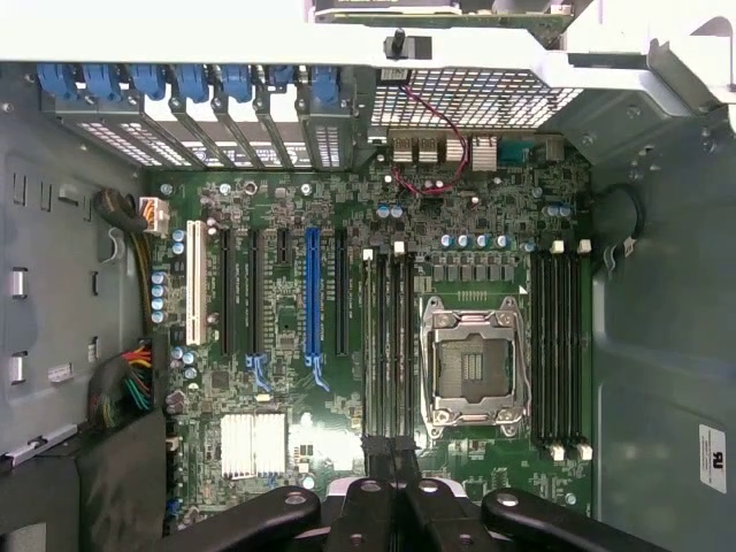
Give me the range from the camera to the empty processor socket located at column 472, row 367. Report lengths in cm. 33.3 cm
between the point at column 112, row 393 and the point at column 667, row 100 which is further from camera The point at column 112, row 393
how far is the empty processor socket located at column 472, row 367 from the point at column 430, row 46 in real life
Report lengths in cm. 22.4 cm
